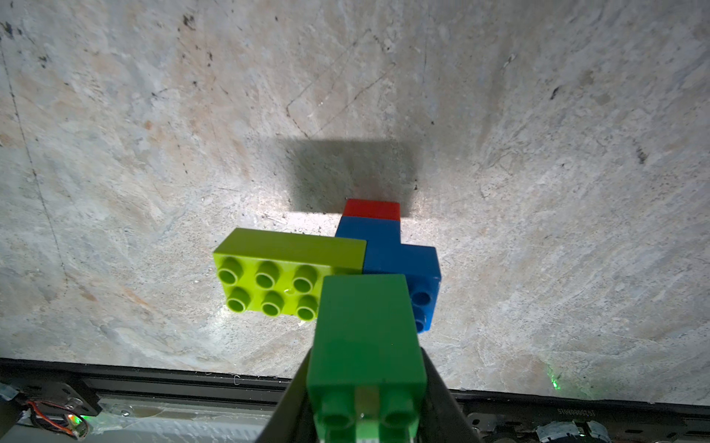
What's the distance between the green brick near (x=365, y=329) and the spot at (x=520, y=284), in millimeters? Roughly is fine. ~152 mm
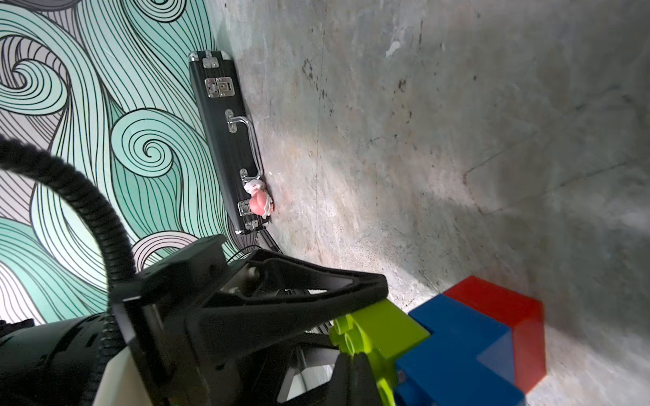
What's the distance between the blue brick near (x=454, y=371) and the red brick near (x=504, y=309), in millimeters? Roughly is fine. ~35 mm
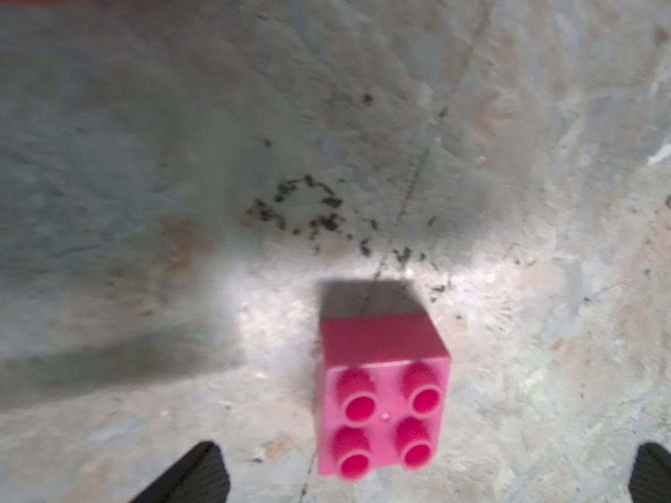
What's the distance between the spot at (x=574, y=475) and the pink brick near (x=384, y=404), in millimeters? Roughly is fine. ~109 mm
